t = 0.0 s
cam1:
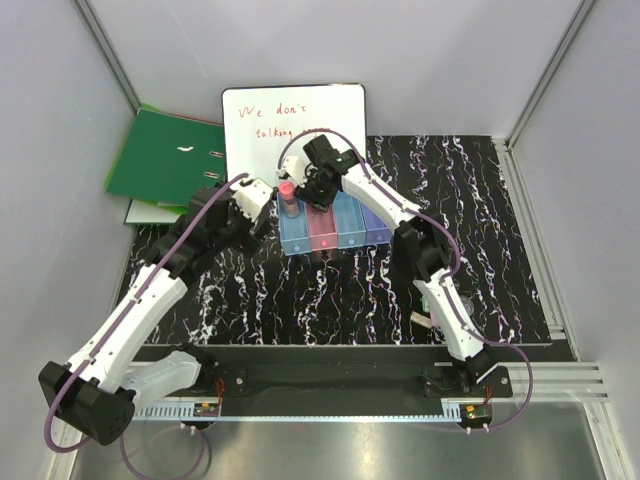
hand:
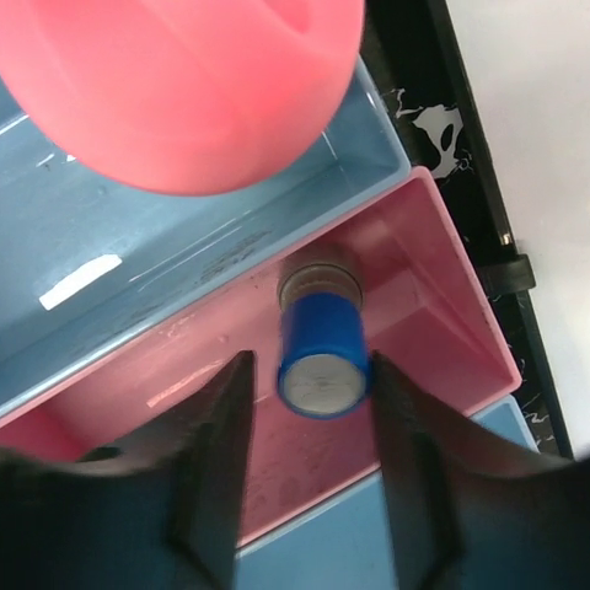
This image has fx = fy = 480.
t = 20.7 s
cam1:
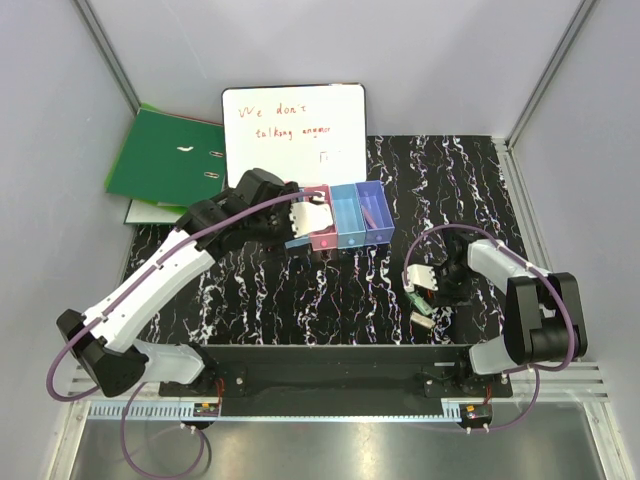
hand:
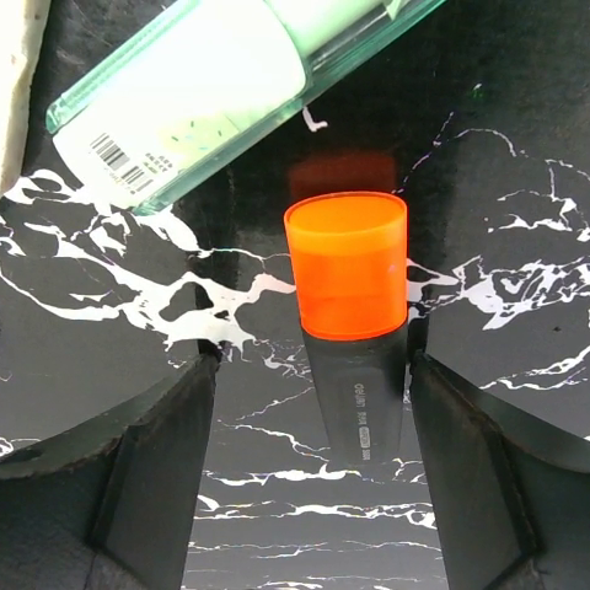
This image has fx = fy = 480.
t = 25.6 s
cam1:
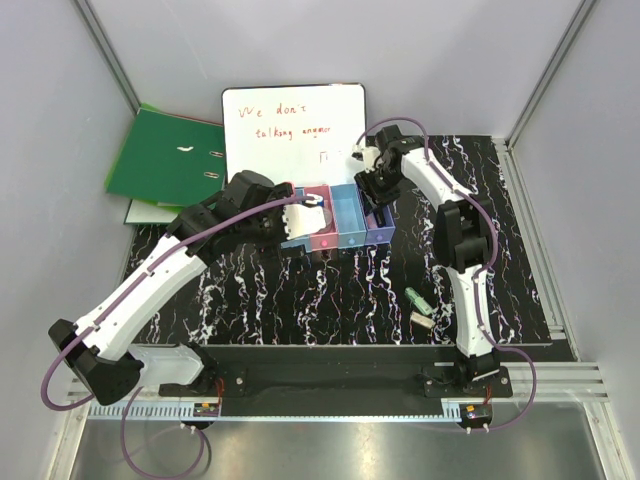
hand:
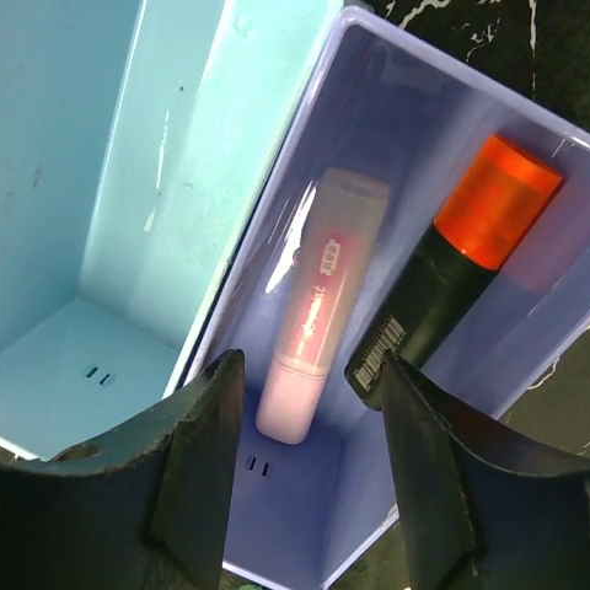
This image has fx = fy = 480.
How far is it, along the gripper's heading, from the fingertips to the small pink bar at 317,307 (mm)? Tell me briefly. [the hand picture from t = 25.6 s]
28 mm more.
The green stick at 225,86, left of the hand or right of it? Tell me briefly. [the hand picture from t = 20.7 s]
For the green stick at 225,86, it's left.
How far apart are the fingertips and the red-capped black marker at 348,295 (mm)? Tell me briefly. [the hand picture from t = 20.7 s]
Roughly 47 mm.
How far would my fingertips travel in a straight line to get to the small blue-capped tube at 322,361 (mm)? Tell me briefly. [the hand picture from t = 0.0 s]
24 mm in a straight line.
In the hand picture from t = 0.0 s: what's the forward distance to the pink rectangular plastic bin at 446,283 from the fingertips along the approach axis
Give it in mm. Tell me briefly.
Something like 19 mm.
